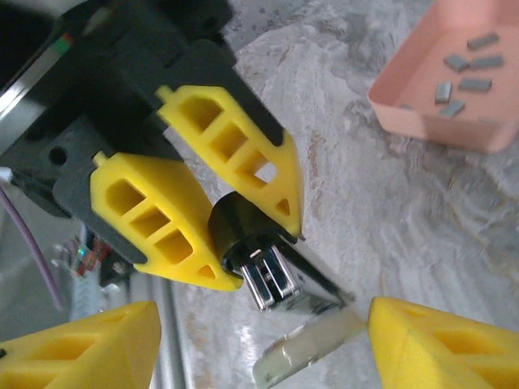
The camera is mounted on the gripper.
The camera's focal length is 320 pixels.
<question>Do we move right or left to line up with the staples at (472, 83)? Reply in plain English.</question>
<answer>Compared with the jaws, the staples at (472, 83) is off to the right.</answer>
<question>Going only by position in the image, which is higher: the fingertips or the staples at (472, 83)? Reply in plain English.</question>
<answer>The staples at (472, 83) is higher in the image.</answer>
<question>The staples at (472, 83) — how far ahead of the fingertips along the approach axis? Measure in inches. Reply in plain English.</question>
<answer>For the fingertips to be even with the staples at (472, 83), the arm must advance 10.0 inches.</answer>
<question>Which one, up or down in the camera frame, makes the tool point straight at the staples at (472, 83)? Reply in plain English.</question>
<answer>Seen from the hand camera, aiming at the staples at (472, 83) calls for a shift up.</answer>
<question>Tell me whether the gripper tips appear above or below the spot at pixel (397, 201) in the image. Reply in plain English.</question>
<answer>In the image, the gripper tips are below the spot at pixel (397, 201).</answer>
